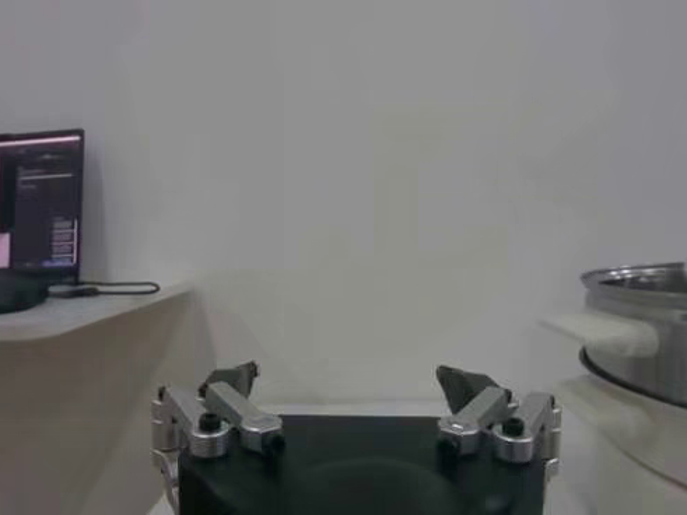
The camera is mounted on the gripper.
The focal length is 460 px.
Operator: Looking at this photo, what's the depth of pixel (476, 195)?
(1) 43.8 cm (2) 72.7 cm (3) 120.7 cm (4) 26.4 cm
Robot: 2
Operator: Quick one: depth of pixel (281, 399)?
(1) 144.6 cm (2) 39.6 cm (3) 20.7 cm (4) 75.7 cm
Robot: 4
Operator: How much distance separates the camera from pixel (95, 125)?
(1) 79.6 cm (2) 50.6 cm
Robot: 1
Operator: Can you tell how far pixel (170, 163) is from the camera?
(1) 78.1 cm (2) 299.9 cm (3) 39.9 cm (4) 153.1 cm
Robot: 1
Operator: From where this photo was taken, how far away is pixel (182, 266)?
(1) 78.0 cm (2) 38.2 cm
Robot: 1
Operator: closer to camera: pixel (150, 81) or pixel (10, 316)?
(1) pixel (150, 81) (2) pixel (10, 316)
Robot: 2
